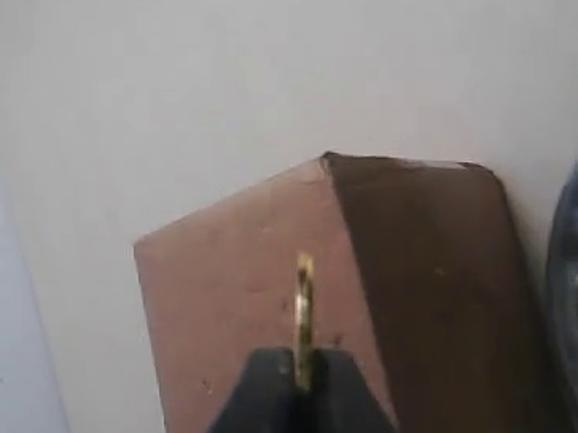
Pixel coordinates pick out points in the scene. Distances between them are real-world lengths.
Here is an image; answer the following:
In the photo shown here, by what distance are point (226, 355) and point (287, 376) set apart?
8.49 inches

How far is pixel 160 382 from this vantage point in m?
0.351

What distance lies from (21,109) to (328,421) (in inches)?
25.30

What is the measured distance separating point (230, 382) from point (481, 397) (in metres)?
0.098

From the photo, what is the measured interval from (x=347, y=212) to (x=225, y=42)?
240mm

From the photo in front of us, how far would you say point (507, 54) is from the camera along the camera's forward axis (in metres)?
0.339

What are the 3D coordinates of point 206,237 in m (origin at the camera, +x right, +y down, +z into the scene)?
(-0.034, 0.009, 0.324)

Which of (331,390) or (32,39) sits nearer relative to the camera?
(331,390)

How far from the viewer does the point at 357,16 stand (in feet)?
1.313

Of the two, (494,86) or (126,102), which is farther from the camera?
(126,102)

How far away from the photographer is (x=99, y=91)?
586 mm

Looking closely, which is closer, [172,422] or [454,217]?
[454,217]

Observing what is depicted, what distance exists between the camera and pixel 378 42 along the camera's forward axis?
391mm

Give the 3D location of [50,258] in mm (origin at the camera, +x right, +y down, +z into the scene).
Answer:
(-195, 34, 648)

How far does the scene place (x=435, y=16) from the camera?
0.365 metres

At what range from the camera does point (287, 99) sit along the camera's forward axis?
0.440 metres

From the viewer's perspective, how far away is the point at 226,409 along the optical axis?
0.096 meters

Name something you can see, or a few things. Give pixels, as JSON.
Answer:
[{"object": "coin", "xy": [306, 306]}]
